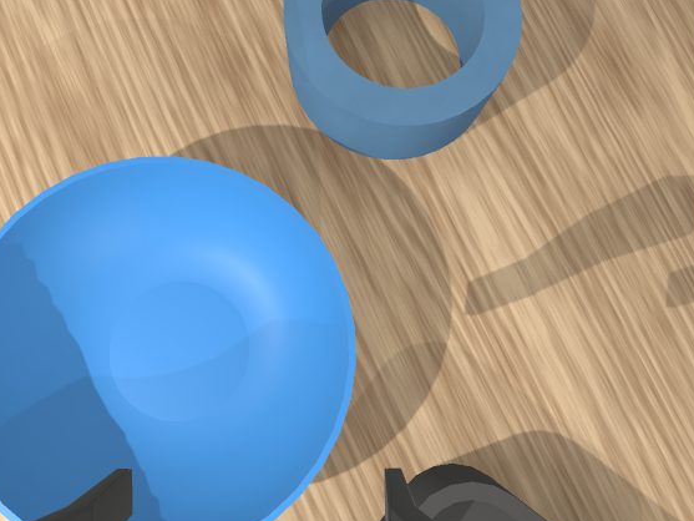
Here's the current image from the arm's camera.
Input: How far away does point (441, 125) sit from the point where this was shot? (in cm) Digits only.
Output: 25.9
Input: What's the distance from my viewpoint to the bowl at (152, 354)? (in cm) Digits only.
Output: 27.6
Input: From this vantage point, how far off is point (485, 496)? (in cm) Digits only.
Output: 24.1
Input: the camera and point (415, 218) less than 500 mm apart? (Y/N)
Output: Y
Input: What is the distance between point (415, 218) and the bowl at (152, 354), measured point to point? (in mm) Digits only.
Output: 149
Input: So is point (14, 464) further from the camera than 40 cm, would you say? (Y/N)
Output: N
